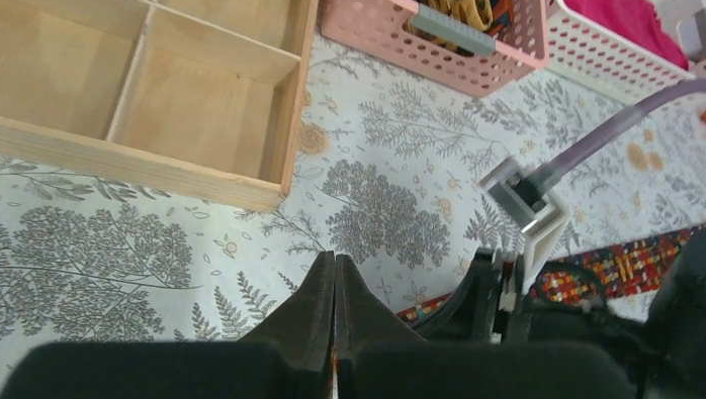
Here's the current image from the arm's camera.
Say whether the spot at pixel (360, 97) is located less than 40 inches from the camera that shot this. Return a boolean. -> True
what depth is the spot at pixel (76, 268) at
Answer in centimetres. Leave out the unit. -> 26.8
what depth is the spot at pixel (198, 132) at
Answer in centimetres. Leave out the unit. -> 32.6
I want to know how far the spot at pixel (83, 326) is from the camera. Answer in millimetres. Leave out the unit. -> 260
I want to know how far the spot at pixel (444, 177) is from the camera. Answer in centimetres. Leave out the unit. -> 42.0
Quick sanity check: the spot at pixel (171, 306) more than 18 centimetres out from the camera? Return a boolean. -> True
